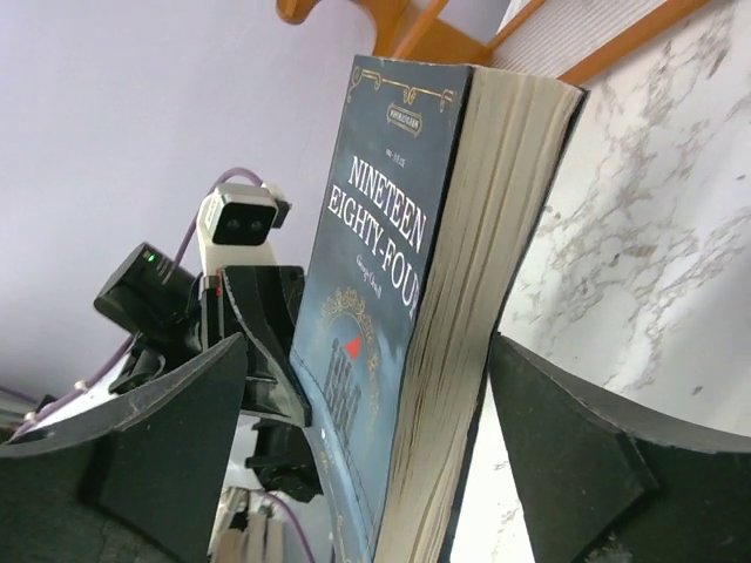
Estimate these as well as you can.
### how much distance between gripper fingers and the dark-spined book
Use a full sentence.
The distance separating the dark-spined book from the fingertips is 2.6 inches.

